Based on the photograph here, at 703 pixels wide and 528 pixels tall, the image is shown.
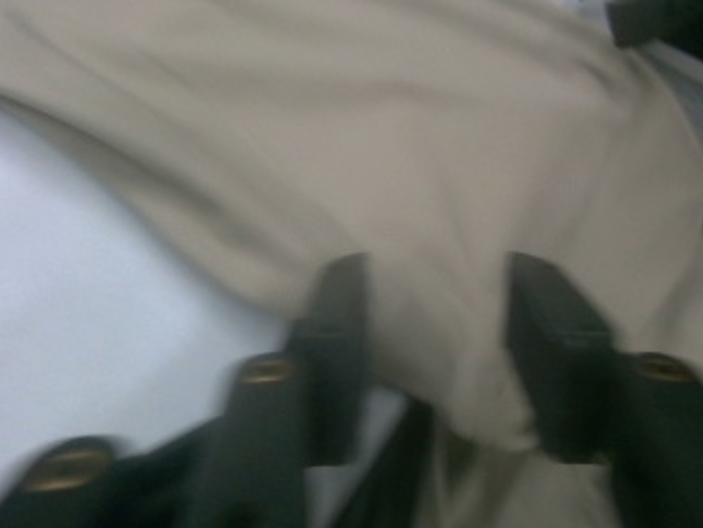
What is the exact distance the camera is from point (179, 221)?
0.391 ft

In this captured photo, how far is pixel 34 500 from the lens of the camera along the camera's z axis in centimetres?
5.6

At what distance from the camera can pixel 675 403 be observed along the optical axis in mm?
59

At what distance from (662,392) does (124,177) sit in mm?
125

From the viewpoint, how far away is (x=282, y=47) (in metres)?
0.165

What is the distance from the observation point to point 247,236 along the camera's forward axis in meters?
0.117

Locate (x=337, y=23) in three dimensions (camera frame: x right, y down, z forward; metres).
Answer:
(-0.005, -0.087, 0.173)

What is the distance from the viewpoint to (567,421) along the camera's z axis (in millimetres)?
70

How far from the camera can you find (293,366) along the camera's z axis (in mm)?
73

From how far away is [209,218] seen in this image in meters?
0.119

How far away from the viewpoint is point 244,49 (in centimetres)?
16.0

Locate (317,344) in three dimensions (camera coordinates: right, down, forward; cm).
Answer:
(-0.5, 1.3, 7.6)

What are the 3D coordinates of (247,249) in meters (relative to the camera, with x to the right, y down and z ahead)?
(-0.024, -0.003, 0.115)
